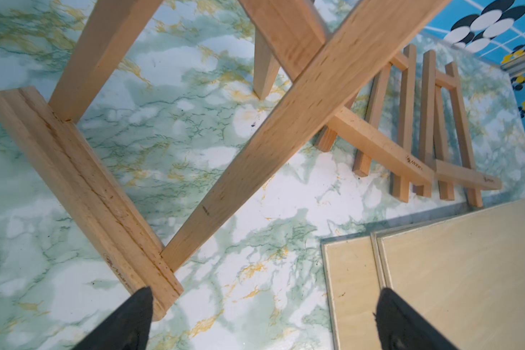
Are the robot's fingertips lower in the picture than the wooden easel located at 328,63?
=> Yes
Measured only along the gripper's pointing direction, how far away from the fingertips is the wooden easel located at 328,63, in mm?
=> Around 26 mm
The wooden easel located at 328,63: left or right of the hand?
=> Right
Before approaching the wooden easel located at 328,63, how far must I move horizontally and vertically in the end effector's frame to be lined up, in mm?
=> 23 mm to the right, then 80 mm up
